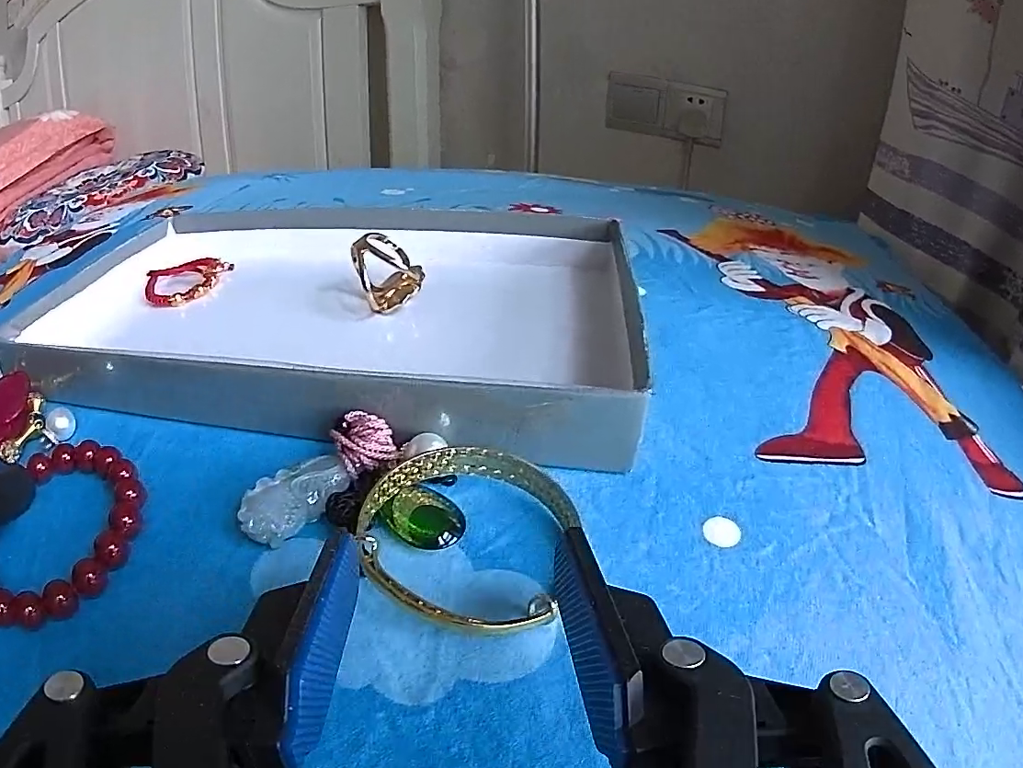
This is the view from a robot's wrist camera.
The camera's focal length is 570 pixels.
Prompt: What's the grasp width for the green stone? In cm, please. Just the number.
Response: 2.1

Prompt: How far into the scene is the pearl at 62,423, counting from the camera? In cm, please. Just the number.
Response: 19.1

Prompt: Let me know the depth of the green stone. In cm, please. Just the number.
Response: 15.8

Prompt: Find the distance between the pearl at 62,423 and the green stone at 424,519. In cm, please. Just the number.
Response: 15.8

